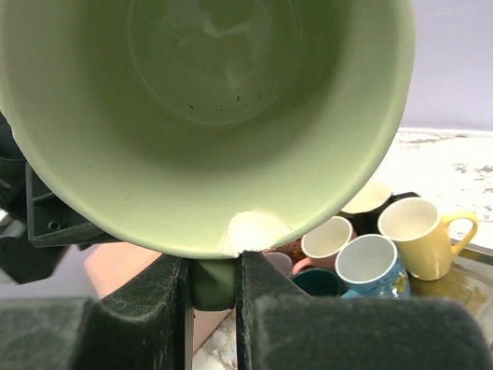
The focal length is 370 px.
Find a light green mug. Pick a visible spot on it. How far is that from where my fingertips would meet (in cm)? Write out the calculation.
Where the fingertips would meet: at (220, 233), depth ≈ 14.9 cm
Light green mug: at (206, 105), depth ≈ 15.6 cm
Ahead = object depth − fingertip depth = 15.6 − 14.9 = 0.7 cm
Right of the fingertips ≈ -0.6 cm
Down from the fingertips ≈ -5.3 cm
Straight-line distance = √(ahead² + right² + down²) = √(0.7² + (-0.6)² + (-5.3)²) = 5.4 cm
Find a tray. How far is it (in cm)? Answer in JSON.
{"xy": [487, 280], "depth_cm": 47.5}
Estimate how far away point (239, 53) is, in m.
0.15
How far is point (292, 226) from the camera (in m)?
0.10
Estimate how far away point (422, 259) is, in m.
0.49
